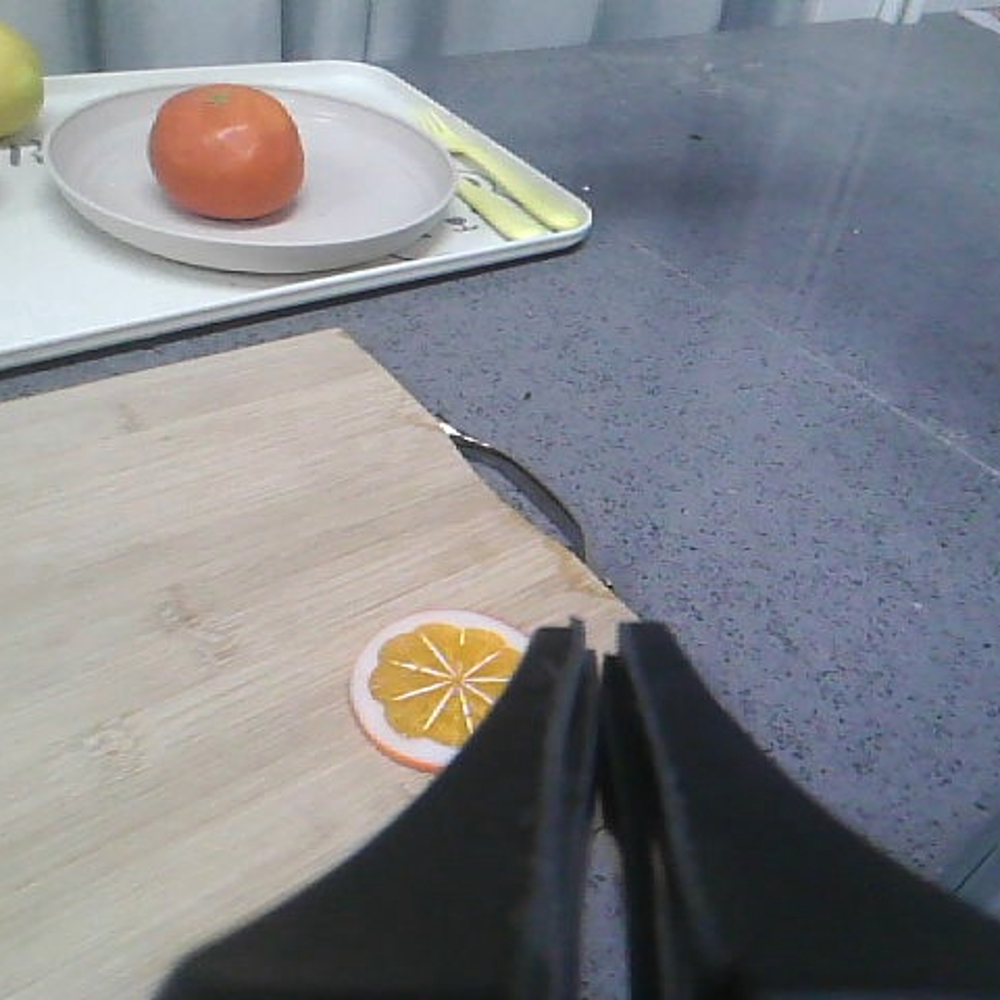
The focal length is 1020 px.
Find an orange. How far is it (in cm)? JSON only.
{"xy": [226, 144], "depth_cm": 47.8}
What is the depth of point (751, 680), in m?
0.342
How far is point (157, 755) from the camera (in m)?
0.269
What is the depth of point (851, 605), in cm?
37.9
